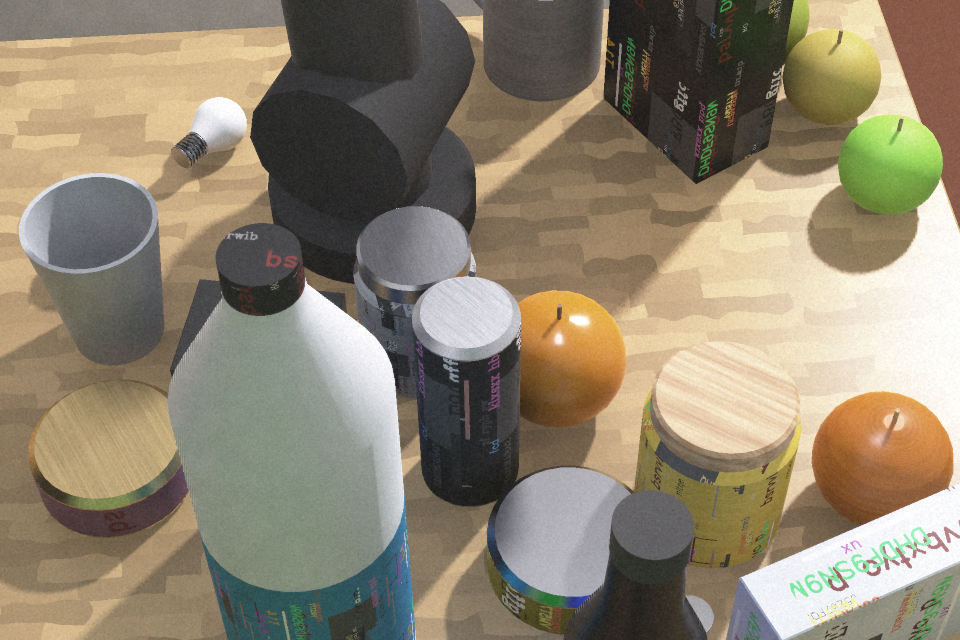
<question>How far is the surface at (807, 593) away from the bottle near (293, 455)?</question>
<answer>27.2 cm.</answer>
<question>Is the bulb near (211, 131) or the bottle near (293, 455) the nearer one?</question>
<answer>The bottle.</answer>
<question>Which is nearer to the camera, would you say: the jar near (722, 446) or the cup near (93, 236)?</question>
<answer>The jar.</answer>
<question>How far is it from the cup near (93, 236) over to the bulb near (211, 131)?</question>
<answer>12.7 cm.</answer>
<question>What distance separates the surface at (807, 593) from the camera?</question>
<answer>73.9 cm.</answer>
